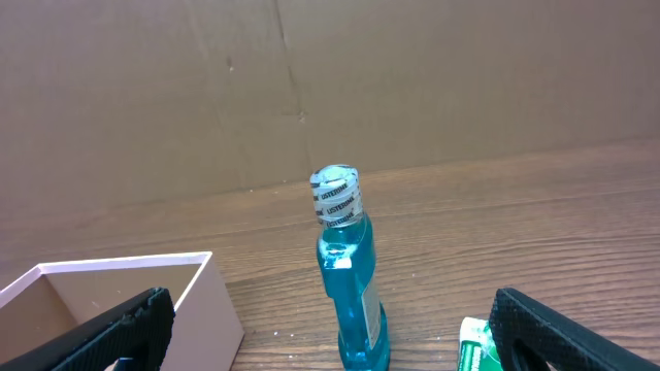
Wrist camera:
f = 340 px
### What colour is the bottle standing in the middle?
Bright teal blue.

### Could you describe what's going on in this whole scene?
A shiny blue bottle with a sealed Listerine cap stands on a wooden surface, with an open white box to the left and part of a green item to the right. Two dark gripper fingers reach in from the lower corners. A plain brown panel fills the background.

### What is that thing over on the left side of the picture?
It is an open white box or bin with a plain brownish inside.

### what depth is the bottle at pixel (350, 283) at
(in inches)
about 8.1 in

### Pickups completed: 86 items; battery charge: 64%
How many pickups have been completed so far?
86 items.

